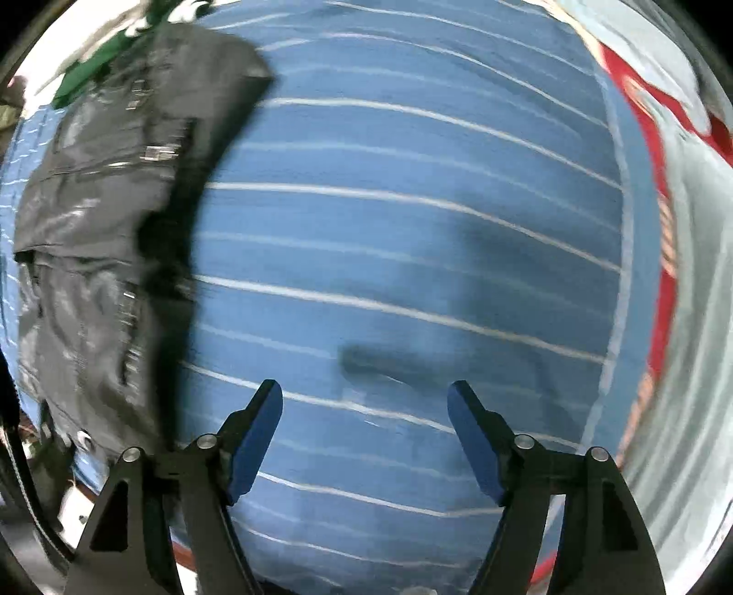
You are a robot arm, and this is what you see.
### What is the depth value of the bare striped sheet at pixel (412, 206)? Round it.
Close to 0.17 m.

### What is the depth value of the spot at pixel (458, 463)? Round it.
Close to 0.18 m.

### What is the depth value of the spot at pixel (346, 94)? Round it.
Close to 0.17 m.

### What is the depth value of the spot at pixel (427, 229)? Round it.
Close to 0.17 m.

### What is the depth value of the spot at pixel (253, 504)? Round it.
Close to 0.20 m.

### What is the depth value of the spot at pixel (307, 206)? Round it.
Close to 0.18 m.

